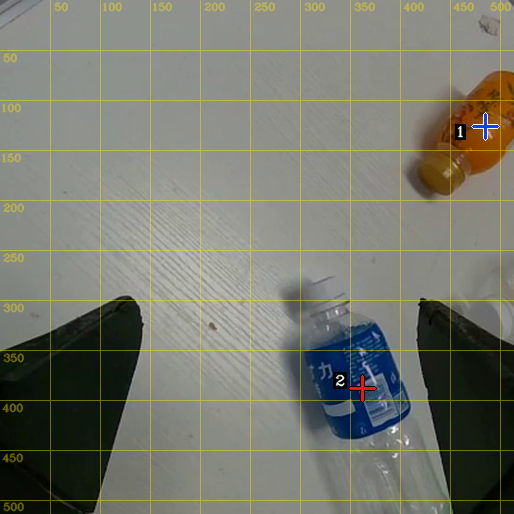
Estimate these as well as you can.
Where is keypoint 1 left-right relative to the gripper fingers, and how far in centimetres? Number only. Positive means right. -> 16.8
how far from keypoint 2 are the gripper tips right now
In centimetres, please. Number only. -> 22.1
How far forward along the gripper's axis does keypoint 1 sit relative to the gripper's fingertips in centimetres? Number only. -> 27.7
